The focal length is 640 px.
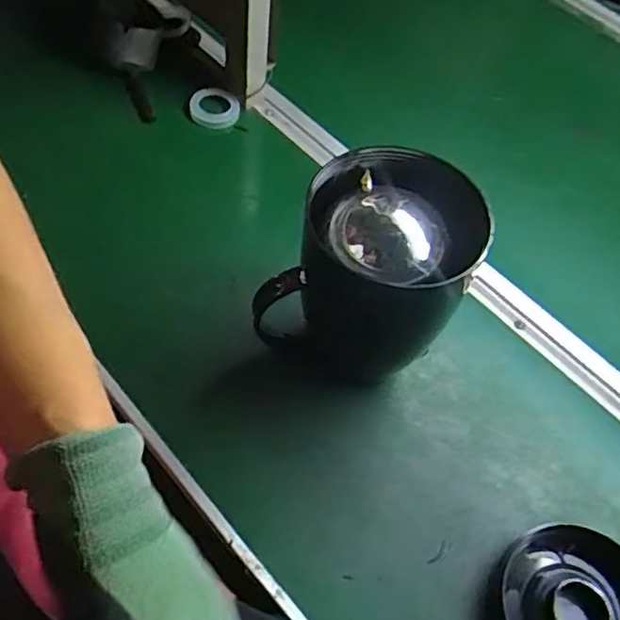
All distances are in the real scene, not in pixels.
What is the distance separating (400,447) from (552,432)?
141 mm

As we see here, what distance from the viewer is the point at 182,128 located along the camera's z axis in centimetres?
76.0

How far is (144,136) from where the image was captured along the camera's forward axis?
30.01 inches

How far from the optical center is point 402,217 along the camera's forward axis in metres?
0.465

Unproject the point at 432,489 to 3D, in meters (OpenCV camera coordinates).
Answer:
(0.101, 0.149, 0.534)

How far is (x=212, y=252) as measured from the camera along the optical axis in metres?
0.691

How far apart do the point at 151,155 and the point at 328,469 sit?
44.1cm

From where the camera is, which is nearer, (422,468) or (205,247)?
(422,468)

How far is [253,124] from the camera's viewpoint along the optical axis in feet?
2.494

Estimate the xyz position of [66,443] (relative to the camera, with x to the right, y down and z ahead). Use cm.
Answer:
(-9.5, 5.2, 25.0)

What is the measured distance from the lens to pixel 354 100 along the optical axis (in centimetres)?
130.5

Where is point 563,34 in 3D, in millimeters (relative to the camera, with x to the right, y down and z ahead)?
(379, -411, 960)

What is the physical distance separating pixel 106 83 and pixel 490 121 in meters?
0.695

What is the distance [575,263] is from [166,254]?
475 mm

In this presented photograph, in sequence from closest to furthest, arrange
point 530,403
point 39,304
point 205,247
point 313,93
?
point 39,304 → point 530,403 → point 205,247 → point 313,93

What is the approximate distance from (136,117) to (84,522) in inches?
24.01

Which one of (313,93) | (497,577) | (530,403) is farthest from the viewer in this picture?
(313,93)

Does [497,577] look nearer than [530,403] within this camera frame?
Yes

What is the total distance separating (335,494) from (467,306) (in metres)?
0.232

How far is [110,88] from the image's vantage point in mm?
783

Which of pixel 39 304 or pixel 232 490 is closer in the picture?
pixel 39 304

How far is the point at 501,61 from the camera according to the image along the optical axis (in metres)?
1.091

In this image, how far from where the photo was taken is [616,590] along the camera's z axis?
48.3 centimetres
